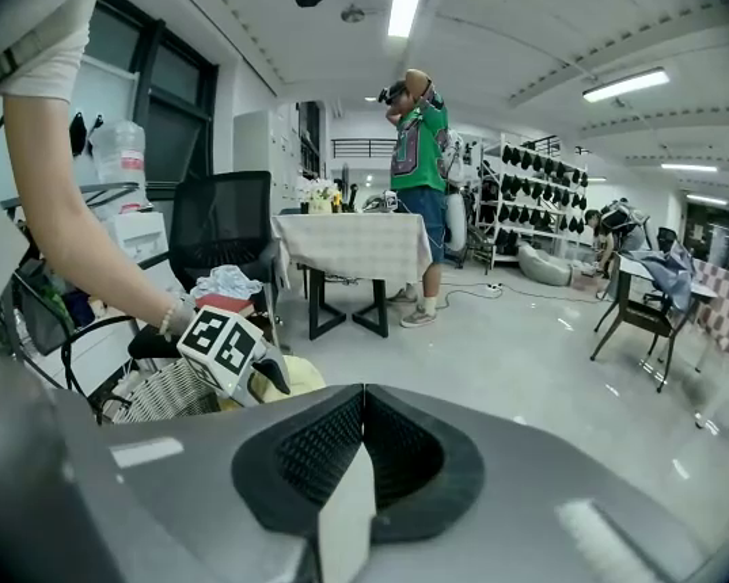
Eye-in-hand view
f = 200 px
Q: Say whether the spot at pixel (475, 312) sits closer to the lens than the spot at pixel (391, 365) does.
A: No
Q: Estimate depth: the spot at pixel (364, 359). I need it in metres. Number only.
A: 1.090
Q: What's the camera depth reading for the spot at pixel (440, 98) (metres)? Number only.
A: 0.858
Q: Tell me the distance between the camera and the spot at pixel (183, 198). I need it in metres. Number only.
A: 0.710
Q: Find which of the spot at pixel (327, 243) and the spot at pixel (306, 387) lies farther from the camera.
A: spot at pixel (327, 243)
